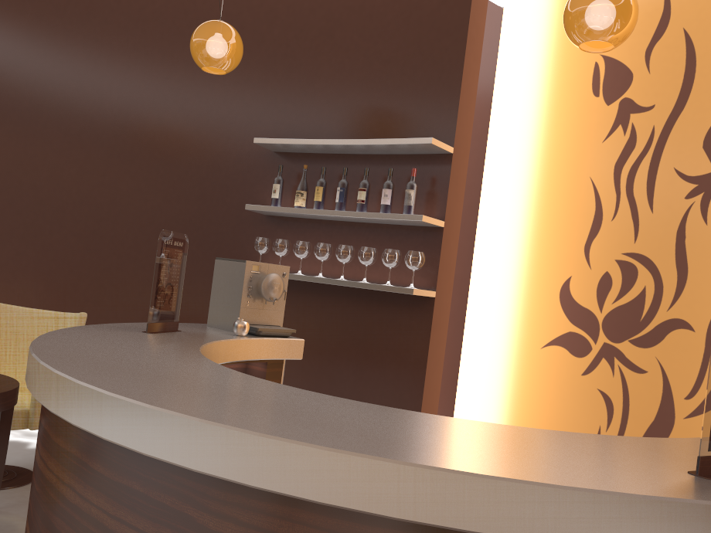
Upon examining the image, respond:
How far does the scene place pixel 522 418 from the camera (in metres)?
4.45

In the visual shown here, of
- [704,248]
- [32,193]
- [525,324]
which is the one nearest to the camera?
[704,248]

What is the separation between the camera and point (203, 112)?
5.01 meters

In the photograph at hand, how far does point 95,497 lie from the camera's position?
1.53 metres

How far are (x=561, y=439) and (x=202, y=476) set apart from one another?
0.79 m

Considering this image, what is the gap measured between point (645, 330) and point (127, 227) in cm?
364

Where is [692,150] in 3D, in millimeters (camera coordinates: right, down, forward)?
(1893, -653, 3841)

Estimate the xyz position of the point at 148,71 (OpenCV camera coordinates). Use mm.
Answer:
(-1541, -1455, 5151)

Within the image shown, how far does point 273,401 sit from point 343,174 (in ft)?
9.66

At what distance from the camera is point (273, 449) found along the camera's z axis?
1.22 metres

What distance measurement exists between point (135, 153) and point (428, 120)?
7.48 ft

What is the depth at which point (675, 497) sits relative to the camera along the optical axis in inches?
44.8

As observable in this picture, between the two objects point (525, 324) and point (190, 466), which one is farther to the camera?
point (525, 324)

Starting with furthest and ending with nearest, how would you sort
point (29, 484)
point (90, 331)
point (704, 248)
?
point (29, 484), point (704, 248), point (90, 331)

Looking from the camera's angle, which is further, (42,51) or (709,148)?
(42,51)

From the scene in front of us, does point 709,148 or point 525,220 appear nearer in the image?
point 709,148

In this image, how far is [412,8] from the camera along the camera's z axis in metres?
4.37

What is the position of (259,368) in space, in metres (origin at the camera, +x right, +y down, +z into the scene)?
(-0.45, 0.48, 3.23)

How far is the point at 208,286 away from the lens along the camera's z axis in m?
4.91

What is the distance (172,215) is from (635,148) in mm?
3173

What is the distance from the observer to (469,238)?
557 centimetres

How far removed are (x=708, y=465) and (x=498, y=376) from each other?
130 inches

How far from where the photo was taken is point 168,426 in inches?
52.4
